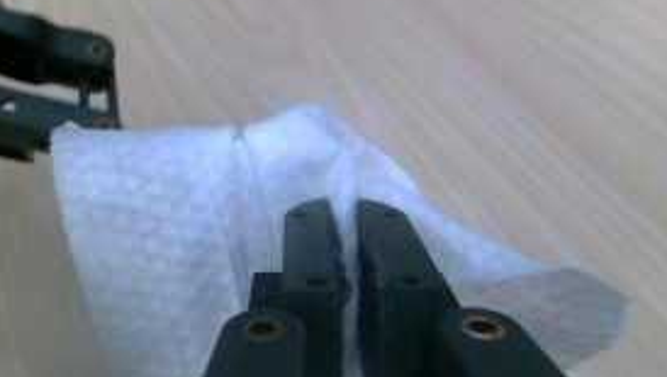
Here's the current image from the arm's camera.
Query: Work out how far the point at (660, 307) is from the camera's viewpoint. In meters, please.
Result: It's 0.187 meters away.
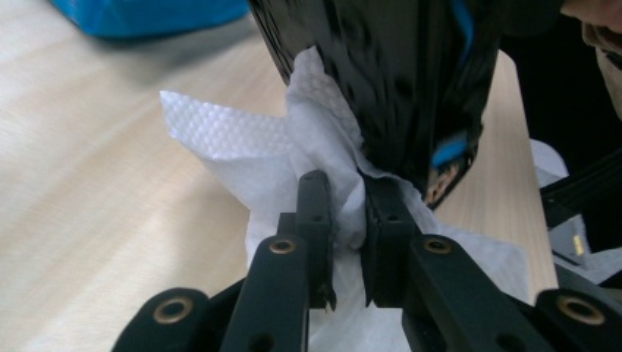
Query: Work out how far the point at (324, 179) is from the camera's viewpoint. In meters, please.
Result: It's 0.098 meters away.
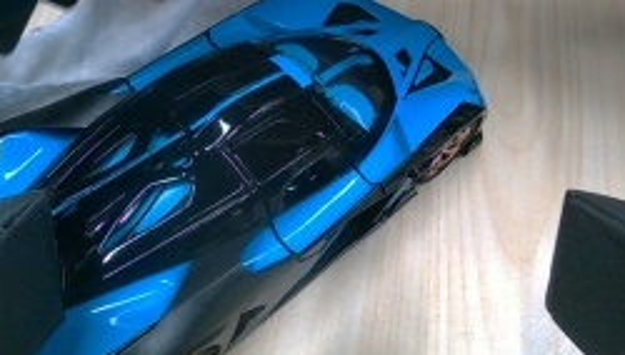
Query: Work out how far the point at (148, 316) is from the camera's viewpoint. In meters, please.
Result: It's 0.091 meters away.
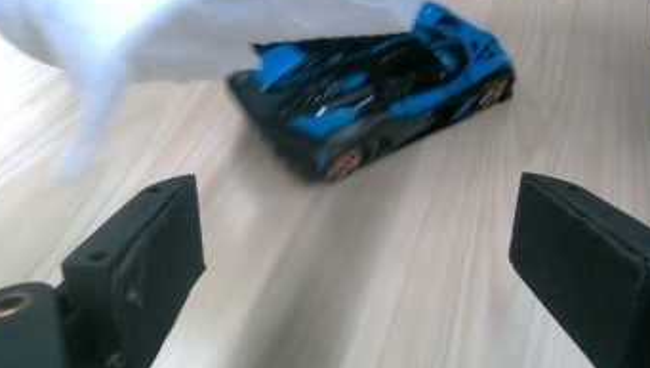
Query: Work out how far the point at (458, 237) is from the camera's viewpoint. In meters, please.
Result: It's 0.171 meters away.
